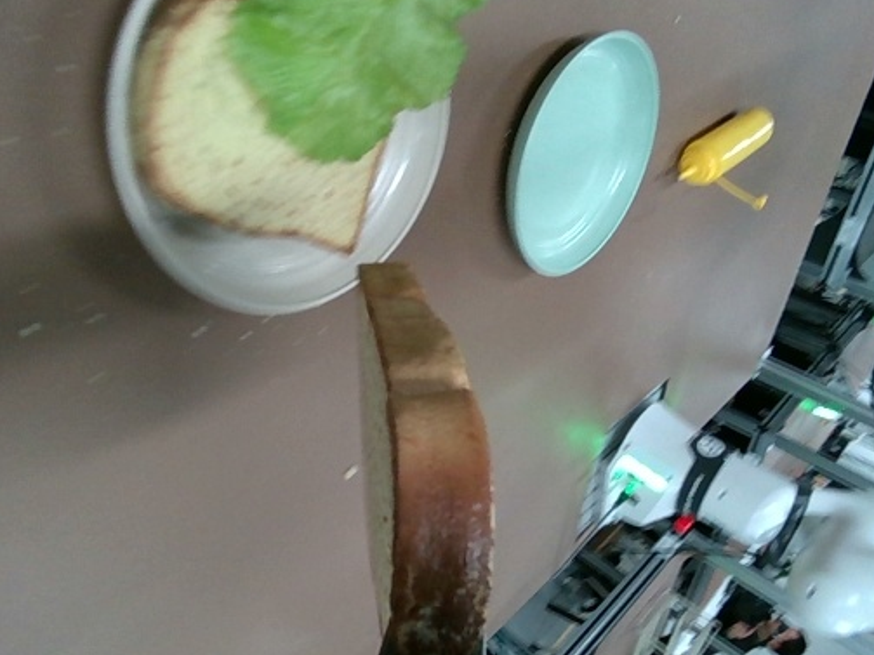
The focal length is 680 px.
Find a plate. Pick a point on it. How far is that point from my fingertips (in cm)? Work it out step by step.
Where the fingertips would meet: pixel (435, 639), depth ≈ 16.4 cm
Plate: pixel (589, 120), depth ≈ 58.1 cm
Forward = object depth − fingertip depth = 58.1 − 16.4 = 41.7 cm
Right of the fingertips ≈ 10.7 cm
Down from the fingertips ≈ -29.1 cm
Total distance = √(forward² + right² + down²) = √(41.7² + 10.7² + (-29.1)²) = 52.0 cm
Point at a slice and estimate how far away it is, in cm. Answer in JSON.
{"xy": [207, 152], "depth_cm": 32.0}
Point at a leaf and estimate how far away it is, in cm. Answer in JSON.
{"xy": [351, 47], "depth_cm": 34.5}
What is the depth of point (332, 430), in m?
0.517
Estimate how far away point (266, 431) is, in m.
0.464
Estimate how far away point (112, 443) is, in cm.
37.4
